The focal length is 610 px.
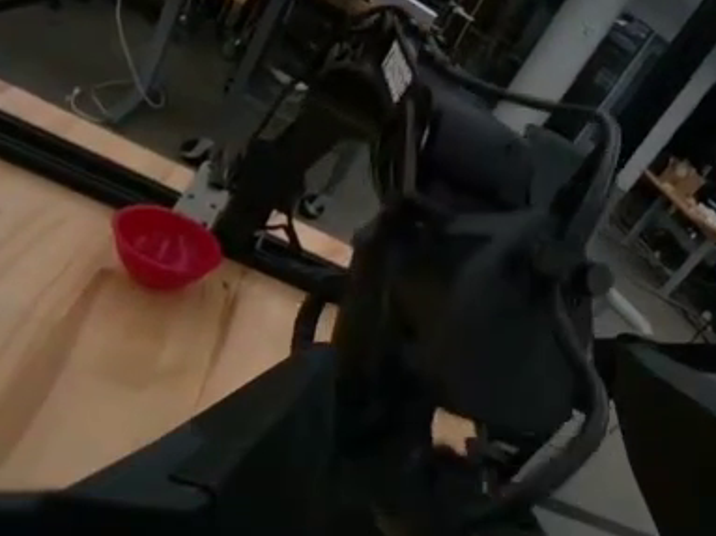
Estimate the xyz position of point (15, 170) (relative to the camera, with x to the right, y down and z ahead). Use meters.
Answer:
(-0.390, -0.112, 0.748)

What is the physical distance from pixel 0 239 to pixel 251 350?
26.8 cm

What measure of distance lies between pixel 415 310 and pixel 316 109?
14.56 inches

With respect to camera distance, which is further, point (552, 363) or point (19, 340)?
point (19, 340)

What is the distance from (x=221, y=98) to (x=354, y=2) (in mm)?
1374

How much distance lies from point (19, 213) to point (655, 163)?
16.671 feet

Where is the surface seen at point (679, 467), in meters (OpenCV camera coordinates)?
(0.045, 0.028, 0.080)

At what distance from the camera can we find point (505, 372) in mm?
208

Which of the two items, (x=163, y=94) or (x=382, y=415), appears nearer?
(x=382, y=415)

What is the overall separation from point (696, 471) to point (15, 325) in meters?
0.601

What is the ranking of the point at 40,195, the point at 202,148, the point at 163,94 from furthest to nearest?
the point at 163,94, the point at 202,148, the point at 40,195

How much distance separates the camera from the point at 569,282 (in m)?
0.220

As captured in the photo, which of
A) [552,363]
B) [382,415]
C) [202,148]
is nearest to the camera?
[552,363]

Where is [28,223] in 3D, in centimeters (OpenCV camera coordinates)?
(-34.5, -4.8, 68.6)

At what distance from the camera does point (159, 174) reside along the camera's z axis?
2.917ft

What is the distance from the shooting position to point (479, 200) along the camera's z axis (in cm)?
28.7

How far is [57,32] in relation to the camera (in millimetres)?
3344

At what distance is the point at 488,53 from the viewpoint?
5.177m

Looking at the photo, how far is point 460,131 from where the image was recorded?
0.281 metres

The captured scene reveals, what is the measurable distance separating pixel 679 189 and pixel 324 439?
17.186 ft

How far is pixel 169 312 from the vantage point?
2.222 feet

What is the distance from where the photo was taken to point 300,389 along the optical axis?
0.085 m

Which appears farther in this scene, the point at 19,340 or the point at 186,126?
the point at 186,126
